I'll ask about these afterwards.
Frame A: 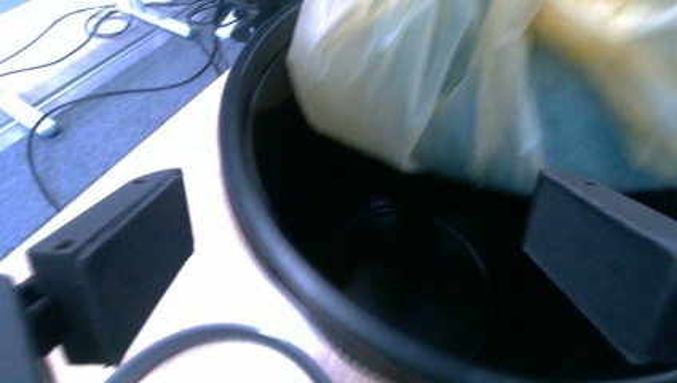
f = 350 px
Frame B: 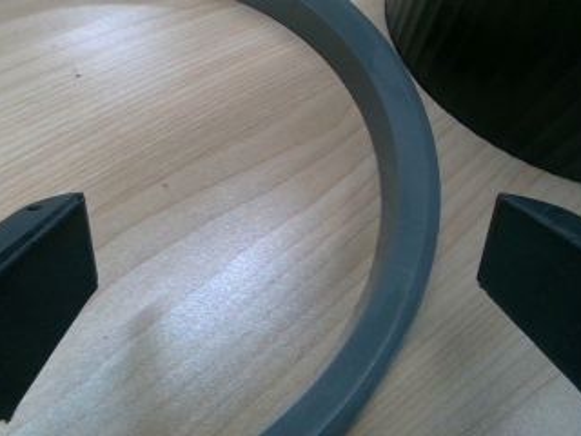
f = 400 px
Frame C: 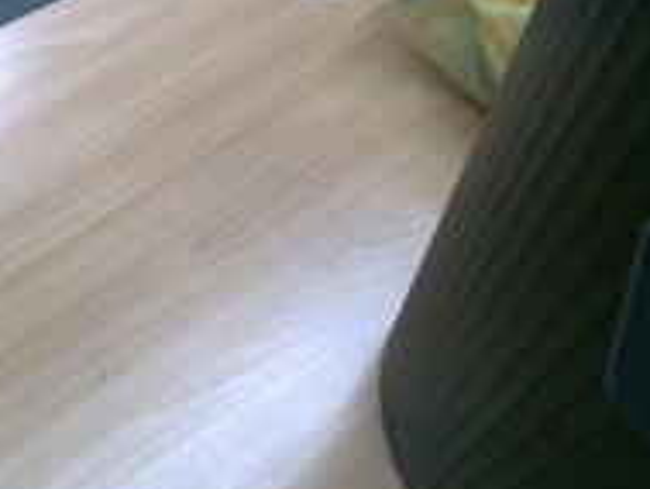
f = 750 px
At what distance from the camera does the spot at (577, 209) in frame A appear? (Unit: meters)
It's 0.077 metres away.

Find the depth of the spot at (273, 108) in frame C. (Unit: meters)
Close to 0.463 metres.

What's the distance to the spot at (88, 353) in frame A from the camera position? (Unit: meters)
It's 0.061 metres away.

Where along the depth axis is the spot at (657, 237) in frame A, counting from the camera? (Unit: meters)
I'd estimate 0.062 metres.

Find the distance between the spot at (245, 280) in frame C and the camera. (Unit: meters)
0.389 metres from the camera.

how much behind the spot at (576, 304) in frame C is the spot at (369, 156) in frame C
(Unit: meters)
0.253 metres.

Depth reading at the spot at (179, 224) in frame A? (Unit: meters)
0.086 metres, roughly.

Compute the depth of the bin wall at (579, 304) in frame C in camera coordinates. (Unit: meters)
Approximately 0.202 metres.

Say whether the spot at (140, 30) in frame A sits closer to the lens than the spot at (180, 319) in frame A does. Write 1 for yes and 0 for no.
0

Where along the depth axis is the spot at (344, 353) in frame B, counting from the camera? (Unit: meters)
0.112 metres, roughly.

